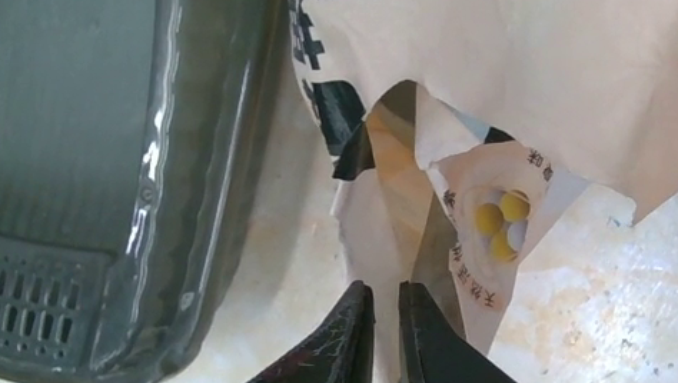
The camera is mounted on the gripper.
Answer this for the image: the spot at column 107, row 77 closer to the camera than the spot at column 534, row 377?
(A) No (B) Yes
(A) No
Answer this for the image: the spot at column 200, row 30 closer to the camera than the spot at column 358, row 72?
(A) Yes (B) No
(B) No
Answer this for the image: the spot at column 632, row 269 closer to the camera than the spot at column 336, row 66?
(A) No (B) Yes
(A) No
